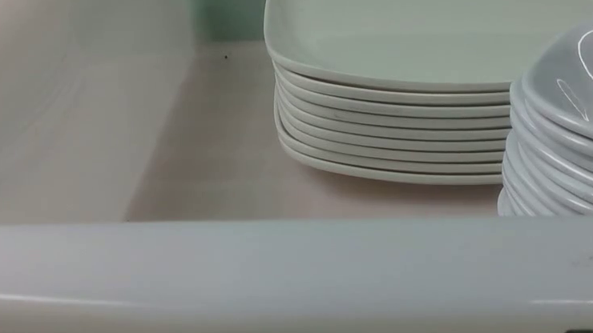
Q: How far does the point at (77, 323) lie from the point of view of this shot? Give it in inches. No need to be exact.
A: Around 5 inches.
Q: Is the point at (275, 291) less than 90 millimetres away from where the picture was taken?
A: No.
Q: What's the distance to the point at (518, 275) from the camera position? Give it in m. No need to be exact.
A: Around 0.13 metres.
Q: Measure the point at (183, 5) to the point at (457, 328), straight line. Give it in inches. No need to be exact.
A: Around 19 inches.
